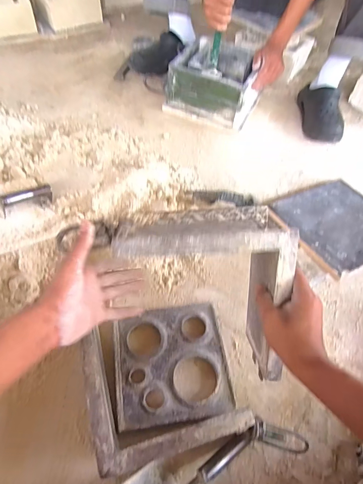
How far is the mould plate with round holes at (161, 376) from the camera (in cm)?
60.0
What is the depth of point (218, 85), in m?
0.910
